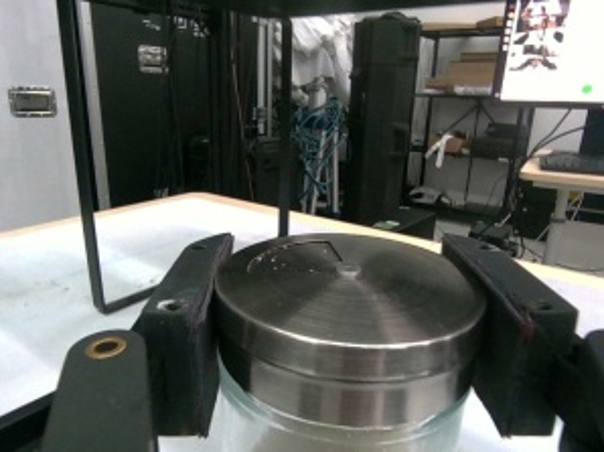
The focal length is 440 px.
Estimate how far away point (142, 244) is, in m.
0.425
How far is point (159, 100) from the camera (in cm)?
192.7
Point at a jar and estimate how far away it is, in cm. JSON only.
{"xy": [347, 311], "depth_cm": 7.5}
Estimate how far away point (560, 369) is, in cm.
7.0
